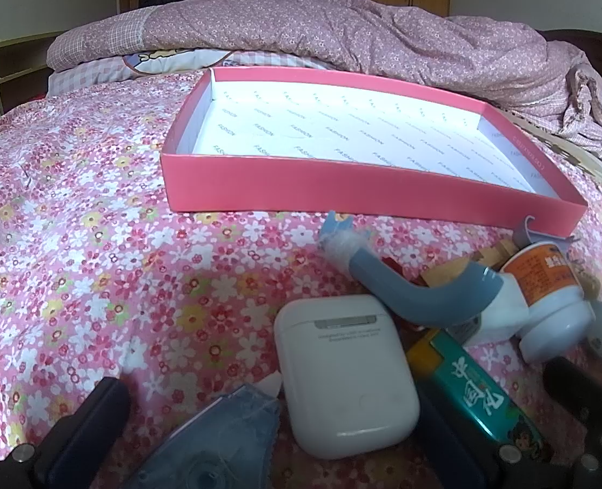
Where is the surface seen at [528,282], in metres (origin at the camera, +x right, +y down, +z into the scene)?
(0.101, 0.013, 0.120)

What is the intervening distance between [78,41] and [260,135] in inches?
30.84

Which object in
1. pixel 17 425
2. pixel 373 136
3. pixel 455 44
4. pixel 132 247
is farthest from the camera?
pixel 455 44

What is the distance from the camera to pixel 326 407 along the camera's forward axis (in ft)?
0.281

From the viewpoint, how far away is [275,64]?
71.1 centimetres

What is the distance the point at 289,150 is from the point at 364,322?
0.472ft

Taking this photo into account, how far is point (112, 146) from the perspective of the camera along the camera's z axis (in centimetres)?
21.6

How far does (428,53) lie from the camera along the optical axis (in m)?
0.657

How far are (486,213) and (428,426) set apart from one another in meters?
0.137

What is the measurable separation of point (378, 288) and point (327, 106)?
228 mm

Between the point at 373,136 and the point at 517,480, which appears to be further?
the point at 373,136

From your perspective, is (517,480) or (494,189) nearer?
(517,480)

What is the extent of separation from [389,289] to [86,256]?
5.51 inches

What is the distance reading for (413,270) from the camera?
0.497ft

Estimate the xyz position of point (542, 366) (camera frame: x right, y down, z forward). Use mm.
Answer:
(120, 53, 121)

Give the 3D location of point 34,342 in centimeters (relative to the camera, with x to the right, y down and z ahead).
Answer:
(-11.1, 3.8, 10.1)

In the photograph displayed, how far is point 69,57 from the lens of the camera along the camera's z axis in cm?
60.3

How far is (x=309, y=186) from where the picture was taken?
157 mm

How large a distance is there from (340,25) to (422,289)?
0.818 metres

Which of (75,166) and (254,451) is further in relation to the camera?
(75,166)

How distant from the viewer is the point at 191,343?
0.114m

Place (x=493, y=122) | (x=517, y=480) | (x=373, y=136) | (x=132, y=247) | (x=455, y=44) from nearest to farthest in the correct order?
(x=517, y=480) → (x=132, y=247) → (x=373, y=136) → (x=493, y=122) → (x=455, y=44)

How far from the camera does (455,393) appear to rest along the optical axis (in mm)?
101
